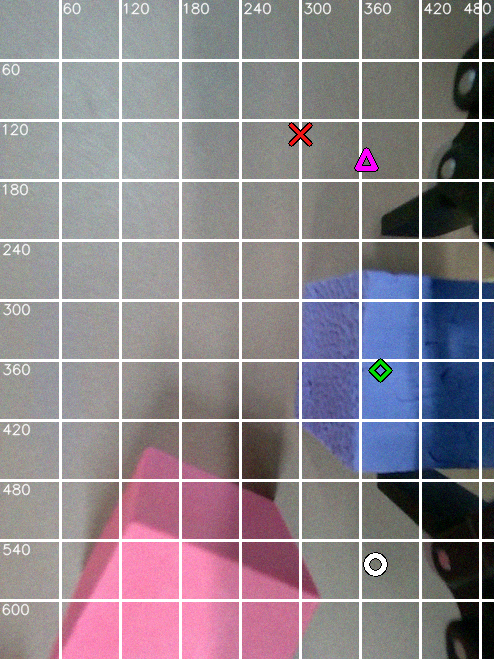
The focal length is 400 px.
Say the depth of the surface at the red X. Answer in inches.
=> 6.6 inches.
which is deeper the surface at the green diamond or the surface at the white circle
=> The surface at the white circle.
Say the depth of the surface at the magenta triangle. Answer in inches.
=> 6.8 inches.
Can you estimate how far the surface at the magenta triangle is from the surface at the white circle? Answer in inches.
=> 7.1 inches.
